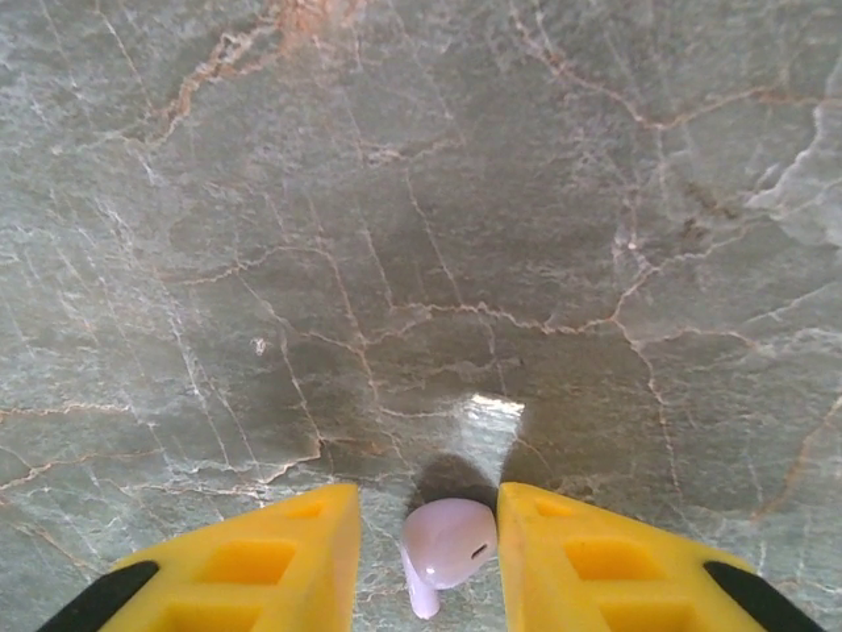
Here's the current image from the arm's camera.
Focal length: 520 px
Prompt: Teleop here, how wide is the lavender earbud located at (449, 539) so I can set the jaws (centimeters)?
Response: Something like 1.4 cm.

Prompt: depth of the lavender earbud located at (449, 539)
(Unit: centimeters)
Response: I'd say 8.7 cm.

